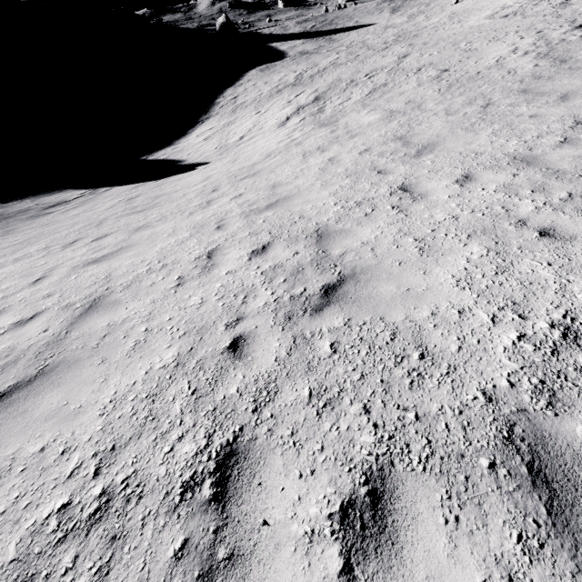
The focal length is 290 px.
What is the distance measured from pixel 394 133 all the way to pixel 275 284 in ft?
27.1

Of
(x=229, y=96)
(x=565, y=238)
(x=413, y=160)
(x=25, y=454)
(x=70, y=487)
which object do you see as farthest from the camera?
(x=229, y=96)

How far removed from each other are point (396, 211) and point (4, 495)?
6.07m

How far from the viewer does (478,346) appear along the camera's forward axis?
107 inches

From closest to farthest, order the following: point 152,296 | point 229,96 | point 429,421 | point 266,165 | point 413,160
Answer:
point 429,421 < point 152,296 < point 413,160 < point 266,165 < point 229,96

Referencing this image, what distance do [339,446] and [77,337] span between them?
4.01 meters

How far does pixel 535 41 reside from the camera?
44.3 feet

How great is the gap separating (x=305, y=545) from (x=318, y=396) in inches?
41.2

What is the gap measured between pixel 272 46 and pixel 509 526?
6635 cm

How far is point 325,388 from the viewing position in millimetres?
2672

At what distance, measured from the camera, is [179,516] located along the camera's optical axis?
2059 mm

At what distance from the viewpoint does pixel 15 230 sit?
38.9ft

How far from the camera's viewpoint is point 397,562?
1.66 metres

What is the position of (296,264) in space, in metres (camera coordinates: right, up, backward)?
(0.08, 0.43, -4.62)

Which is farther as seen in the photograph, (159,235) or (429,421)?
(159,235)

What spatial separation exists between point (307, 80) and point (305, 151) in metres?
19.5

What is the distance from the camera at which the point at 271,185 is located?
348 inches

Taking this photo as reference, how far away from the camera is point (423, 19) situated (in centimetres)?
3531

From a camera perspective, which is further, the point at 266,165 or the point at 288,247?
the point at 266,165

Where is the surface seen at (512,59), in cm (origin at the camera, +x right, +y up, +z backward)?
(939, 982, -1234)

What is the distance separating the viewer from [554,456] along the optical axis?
1913mm

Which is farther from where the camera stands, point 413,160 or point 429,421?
point 413,160

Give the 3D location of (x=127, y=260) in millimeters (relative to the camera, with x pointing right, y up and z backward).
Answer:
(-3569, 666, -6363)
